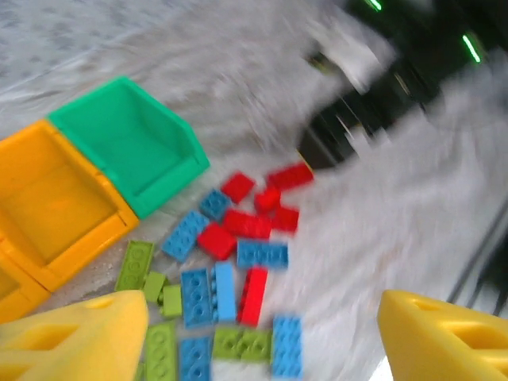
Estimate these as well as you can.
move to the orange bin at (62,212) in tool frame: Left by 10 inches, down by 5 inches, forward by 11 inches
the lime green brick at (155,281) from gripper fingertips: 11 inches
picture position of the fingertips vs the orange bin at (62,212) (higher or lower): Lower
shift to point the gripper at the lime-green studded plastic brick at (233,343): Left by 1 inch and down by 9 inches
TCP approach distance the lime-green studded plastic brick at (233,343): 6 inches
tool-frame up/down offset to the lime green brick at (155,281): Down by 7 inches
